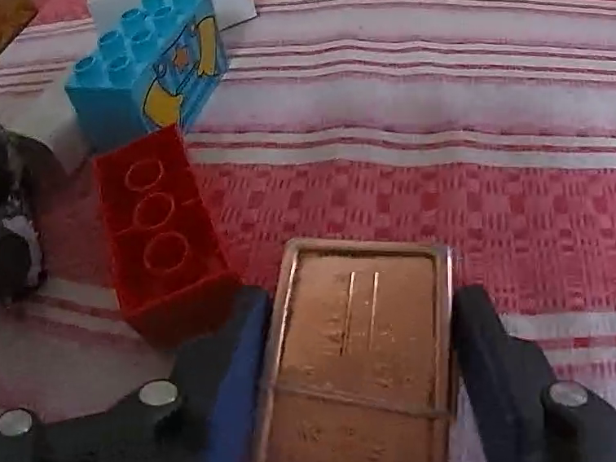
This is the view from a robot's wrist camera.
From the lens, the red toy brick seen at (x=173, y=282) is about 12 cm away.
